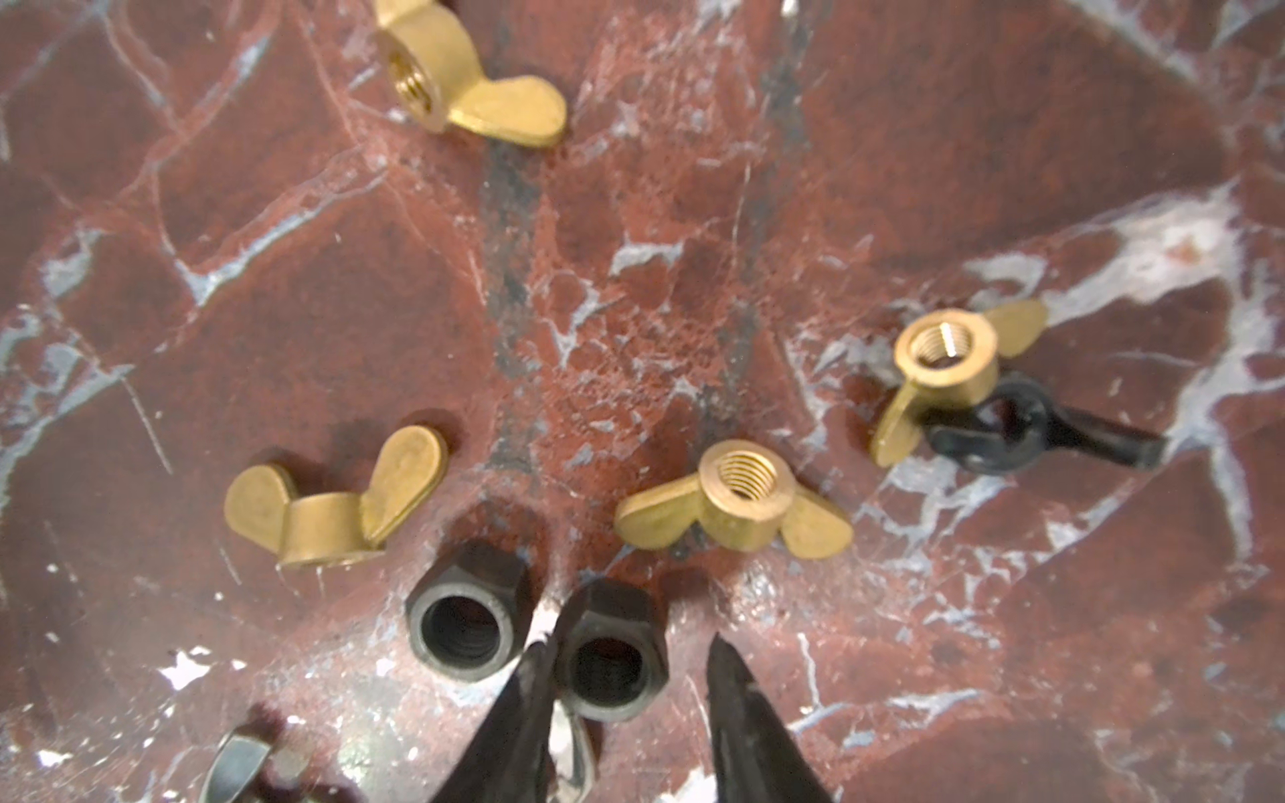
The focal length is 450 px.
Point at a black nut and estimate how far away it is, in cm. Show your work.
Position in the image: (452, 631)
Endpoints: (415, 586), (526, 635)
Span in the image = sqrt((526 - 415)^2 + (635 - 586)^2) = 121 px
True span ≈ 2.5 cm
Distance = focal length * true span / span in the image = 450 * 2.5 / 121 = 9.3 cm
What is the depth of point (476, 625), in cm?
10.1
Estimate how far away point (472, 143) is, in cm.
8.7
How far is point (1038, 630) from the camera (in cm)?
10.5
